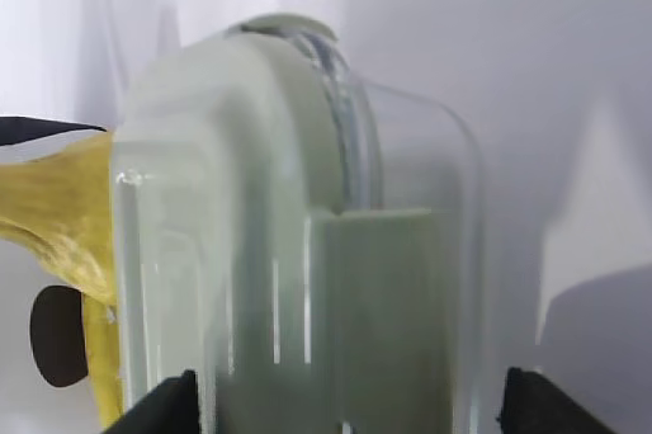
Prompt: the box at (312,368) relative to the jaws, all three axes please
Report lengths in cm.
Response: 1 left, 2 up, 2 back

